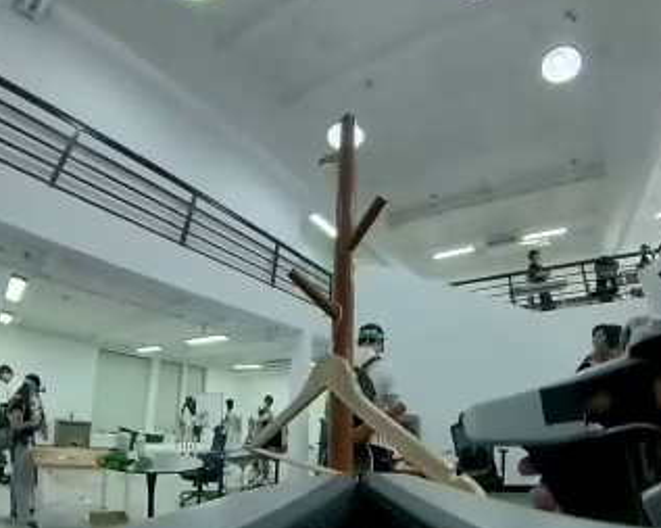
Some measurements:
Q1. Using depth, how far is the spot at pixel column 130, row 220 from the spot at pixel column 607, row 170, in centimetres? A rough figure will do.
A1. ~879 cm

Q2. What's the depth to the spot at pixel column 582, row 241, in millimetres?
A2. ~7682 mm

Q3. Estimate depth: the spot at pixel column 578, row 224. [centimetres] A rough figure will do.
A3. ~715 cm

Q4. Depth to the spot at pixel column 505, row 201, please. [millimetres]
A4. ~6940 mm

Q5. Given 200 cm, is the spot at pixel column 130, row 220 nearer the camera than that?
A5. no

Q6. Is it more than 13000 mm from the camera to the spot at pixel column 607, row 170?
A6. no

